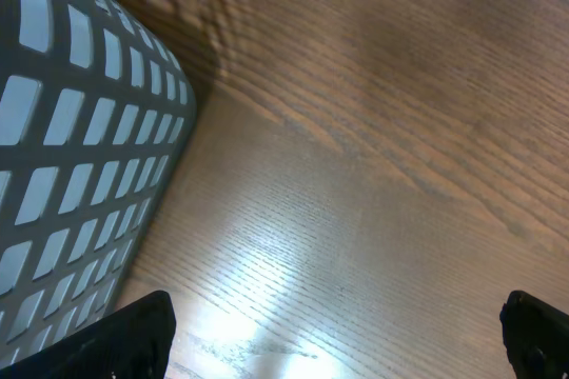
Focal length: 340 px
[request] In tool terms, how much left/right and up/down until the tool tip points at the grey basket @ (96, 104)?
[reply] Left: 10.8 centimeters and up: 3.9 centimeters.
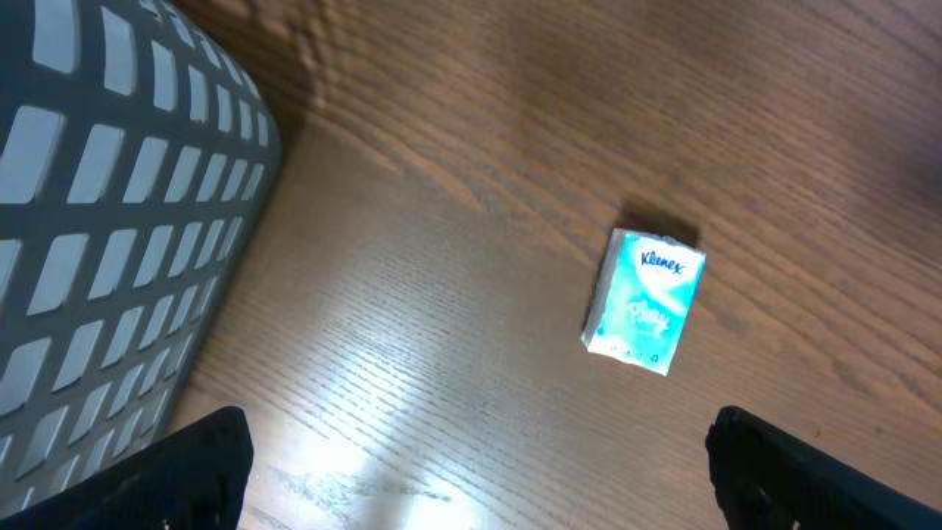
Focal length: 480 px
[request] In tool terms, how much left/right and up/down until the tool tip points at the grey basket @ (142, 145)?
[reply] Left: 10.8 centimeters and up: 4.0 centimeters.
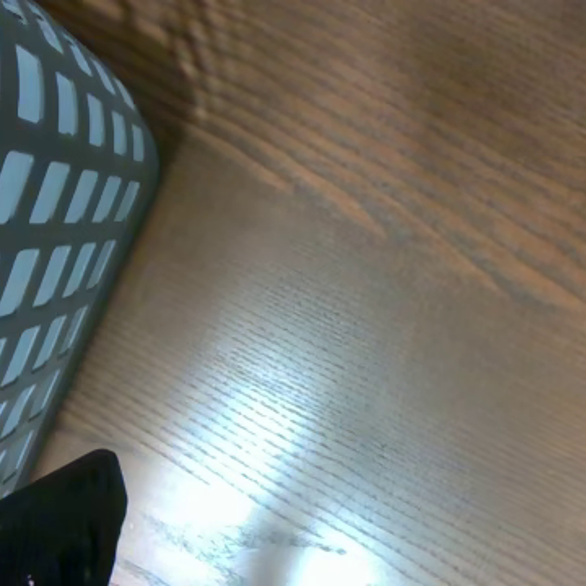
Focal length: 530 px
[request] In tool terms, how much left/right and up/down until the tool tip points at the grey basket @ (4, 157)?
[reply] Left: 10.7 centimeters and up: 4.1 centimeters.
